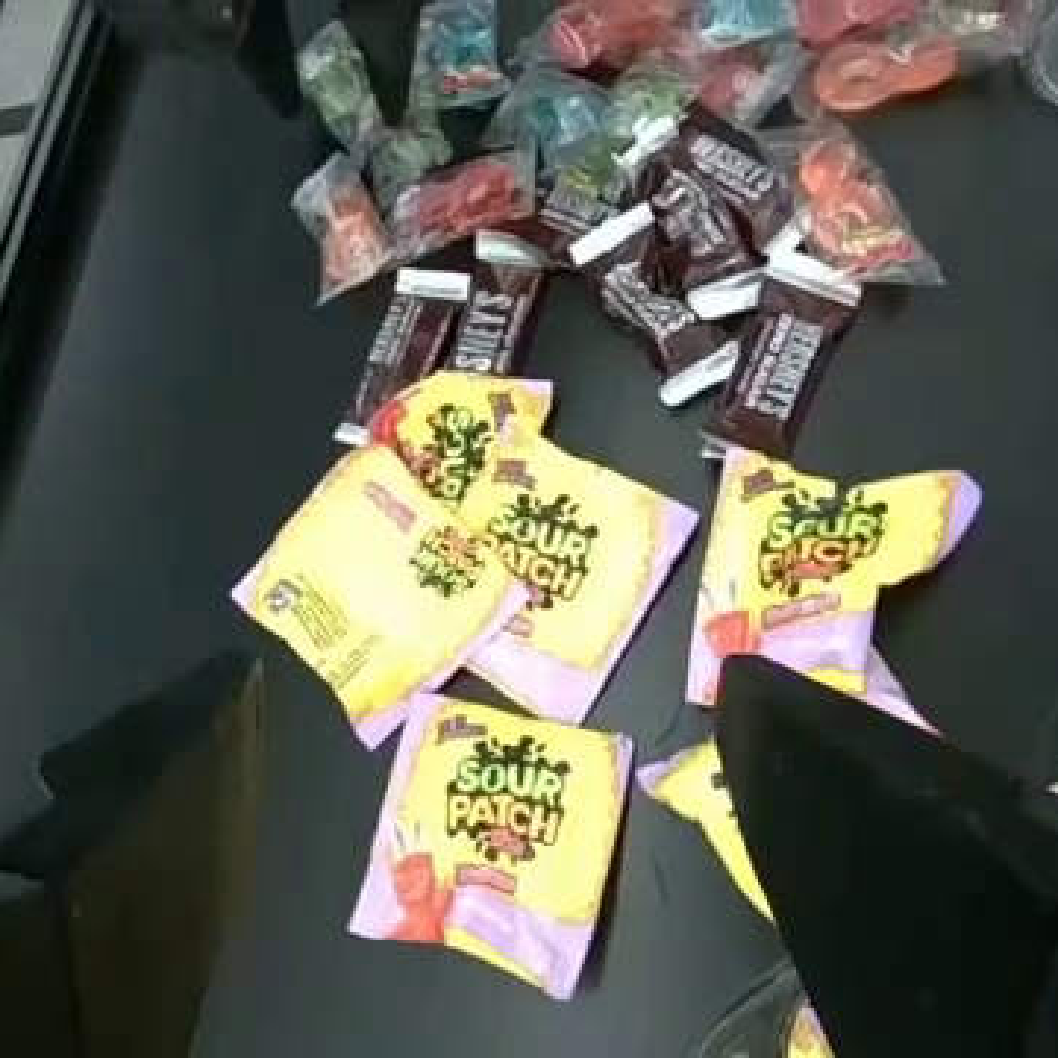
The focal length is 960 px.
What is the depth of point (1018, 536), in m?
0.271
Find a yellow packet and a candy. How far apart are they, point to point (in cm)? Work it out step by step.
Yellow packet: pixel (439, 424), depth ≈ 33.5 cm
Candy: pixel (589, 533), depth ≈ 30.9 cm
Gap across the image ≈ 6.1 cm
Depth gap = 33.5 − 30.9 = 2.6 cm
Straight-line distance = √(gap across the image² + depth gap²) = √(6.1² + 2.6²) = 6.6 cm
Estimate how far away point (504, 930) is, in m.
0.281
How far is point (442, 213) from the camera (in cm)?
37.0
